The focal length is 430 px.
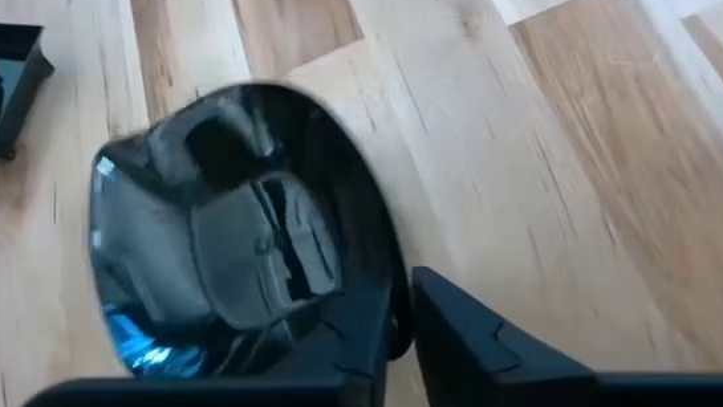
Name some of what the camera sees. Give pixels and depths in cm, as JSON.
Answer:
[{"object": "round glossy black mini plate", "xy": [238, 236], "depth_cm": 12.2}]

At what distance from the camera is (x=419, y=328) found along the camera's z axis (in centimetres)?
9.5

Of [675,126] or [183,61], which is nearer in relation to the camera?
[675,126]

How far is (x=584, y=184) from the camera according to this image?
12.2 centimetres

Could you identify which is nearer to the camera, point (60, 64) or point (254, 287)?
point (254, 287)

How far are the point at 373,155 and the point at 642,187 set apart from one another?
0.256ft

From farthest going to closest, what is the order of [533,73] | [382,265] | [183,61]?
[183,61], [533,73], [382,265]

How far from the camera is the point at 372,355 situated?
0.209 feet

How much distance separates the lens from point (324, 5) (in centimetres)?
16.3

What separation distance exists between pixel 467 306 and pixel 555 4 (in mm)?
112

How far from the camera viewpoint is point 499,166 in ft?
0.424

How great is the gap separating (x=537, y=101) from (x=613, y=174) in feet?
0.101

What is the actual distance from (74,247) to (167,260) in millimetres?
63

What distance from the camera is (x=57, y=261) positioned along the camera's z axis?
0.525 feet

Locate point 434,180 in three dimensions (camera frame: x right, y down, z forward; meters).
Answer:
(0.023, -0.007, 0.133)

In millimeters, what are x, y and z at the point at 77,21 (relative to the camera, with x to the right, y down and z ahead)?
(-129, -83, 196)

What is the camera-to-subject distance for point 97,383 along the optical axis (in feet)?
0.115

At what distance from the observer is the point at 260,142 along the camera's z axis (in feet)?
0.405
